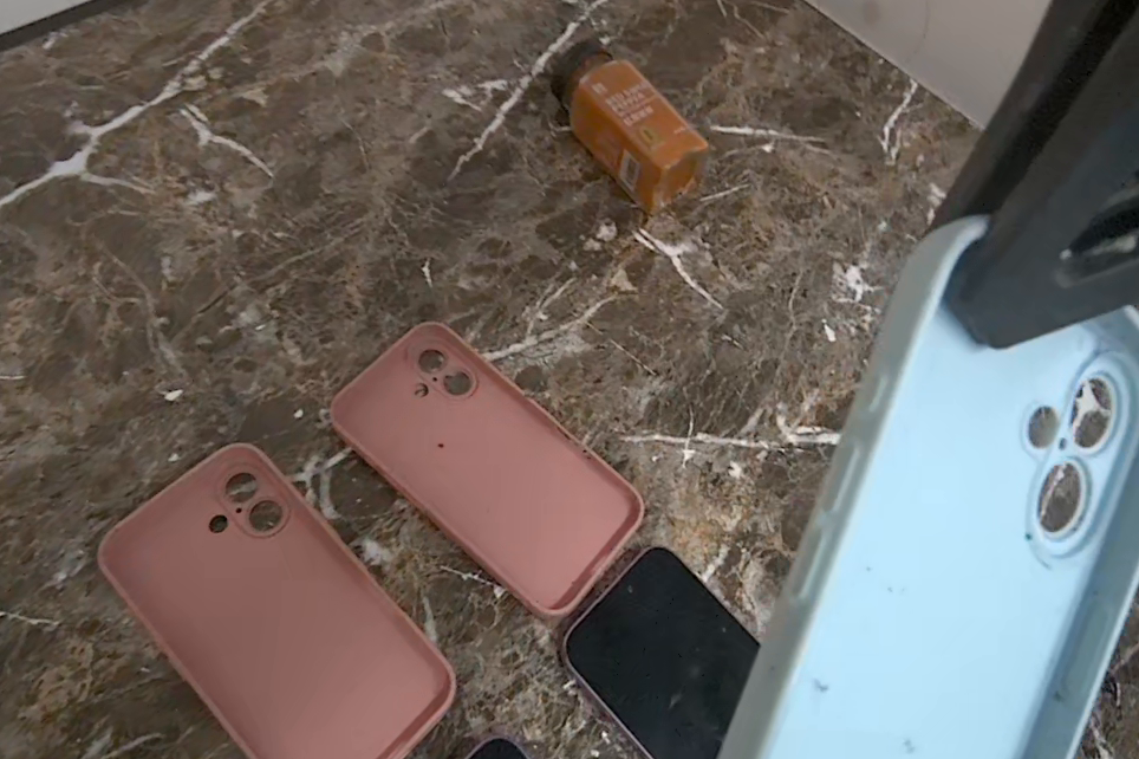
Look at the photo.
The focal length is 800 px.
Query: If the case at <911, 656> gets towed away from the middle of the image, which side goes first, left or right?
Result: right
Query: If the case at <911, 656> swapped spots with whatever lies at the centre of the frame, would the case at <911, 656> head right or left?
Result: left
